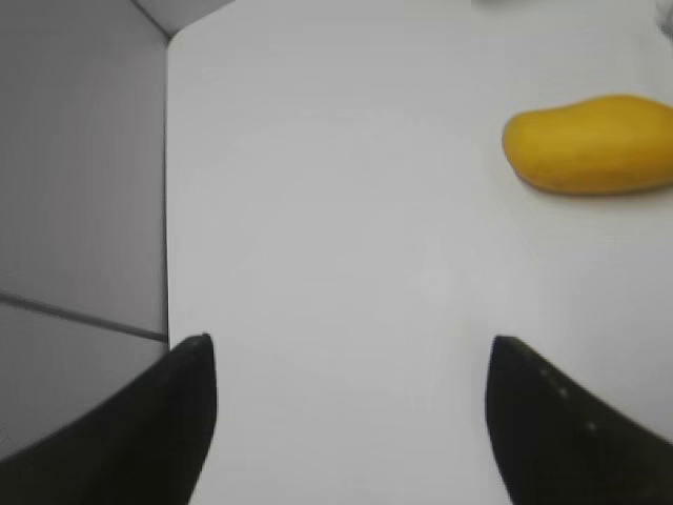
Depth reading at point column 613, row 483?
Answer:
~6.7 centimeters
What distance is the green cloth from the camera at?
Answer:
no green cloth in view
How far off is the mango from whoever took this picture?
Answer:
~31.9 centimeters
